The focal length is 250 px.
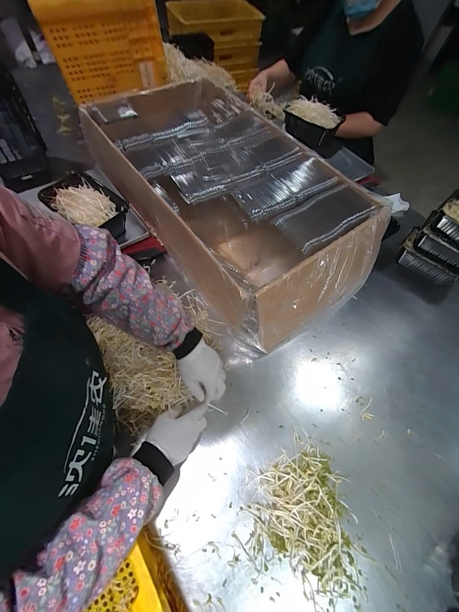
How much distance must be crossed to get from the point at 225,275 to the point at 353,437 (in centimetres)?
42.2

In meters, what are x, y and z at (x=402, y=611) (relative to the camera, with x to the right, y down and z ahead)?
(0.272, 0.481, 0.394)

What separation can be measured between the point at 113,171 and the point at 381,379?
0.835 metres

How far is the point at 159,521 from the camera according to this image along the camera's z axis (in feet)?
1.418

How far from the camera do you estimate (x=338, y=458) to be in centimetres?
49.1

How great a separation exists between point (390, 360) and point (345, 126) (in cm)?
88.2

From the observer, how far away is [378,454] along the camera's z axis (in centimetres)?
49.8

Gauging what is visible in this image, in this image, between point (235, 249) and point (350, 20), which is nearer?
point (235, 249)

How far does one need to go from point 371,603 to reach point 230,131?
1016 millimetres

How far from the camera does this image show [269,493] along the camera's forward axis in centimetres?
45.2

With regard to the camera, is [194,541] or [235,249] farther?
[235,249]

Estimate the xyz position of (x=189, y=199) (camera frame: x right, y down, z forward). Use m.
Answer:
(-0.090, -0.241, 0.565)

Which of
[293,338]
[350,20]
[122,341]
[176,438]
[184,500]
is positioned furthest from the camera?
[350,20]

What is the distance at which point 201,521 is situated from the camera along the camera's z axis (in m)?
0.432

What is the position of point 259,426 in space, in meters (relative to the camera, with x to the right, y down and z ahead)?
(0.061, 0.247, 0.514)

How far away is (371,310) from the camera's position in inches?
26.15

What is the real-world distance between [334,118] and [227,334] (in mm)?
777

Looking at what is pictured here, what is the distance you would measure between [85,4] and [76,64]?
0.135m

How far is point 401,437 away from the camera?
1.687ft

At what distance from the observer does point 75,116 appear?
3.530 feet

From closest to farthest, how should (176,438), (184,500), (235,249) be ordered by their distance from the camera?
(176,438)
(184,500)
(235,249)

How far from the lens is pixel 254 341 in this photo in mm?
546

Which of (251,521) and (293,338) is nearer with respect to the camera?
(251,521)
